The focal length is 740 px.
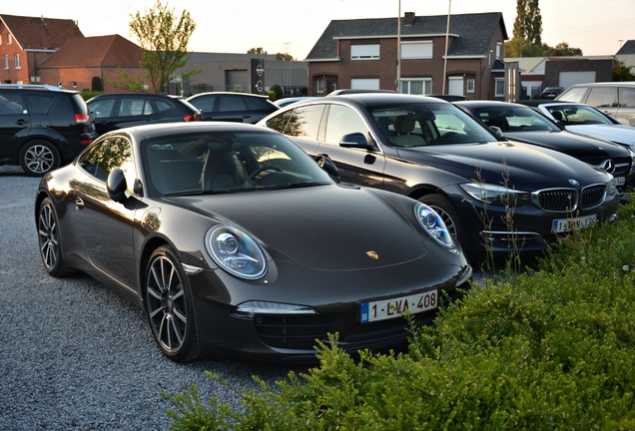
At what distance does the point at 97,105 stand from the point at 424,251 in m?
13.3

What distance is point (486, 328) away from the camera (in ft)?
11.4

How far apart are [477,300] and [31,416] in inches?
91.0

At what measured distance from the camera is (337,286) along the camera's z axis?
404 cm

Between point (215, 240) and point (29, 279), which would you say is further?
point (29, 279)

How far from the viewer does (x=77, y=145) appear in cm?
1431

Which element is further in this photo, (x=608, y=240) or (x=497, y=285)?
(x=608, y=240)

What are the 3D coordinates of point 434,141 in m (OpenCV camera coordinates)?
(1.20, -0.76, 7.62)

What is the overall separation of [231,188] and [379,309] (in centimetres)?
167

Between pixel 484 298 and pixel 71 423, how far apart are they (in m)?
2.12

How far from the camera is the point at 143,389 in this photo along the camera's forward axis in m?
4.09

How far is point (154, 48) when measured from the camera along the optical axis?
1766 inches

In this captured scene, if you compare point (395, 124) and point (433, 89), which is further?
point (433, 89)

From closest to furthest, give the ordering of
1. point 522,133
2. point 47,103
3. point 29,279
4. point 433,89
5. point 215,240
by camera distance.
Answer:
point 215,240, point 29,279, point 522,133, point 47,103, point 433,89

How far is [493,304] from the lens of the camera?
3.53m

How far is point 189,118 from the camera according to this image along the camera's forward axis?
637 inches

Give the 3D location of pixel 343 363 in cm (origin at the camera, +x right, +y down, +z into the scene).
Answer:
(11, 60, 298)

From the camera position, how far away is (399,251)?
175 inches

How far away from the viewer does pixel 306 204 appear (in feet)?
16.0

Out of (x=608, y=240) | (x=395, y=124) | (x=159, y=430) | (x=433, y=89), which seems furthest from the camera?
(x=433, y=89)

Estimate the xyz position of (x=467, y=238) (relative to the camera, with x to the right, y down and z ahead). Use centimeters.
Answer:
(130, 20, 641)

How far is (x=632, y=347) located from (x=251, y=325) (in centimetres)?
189

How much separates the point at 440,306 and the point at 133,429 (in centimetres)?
171
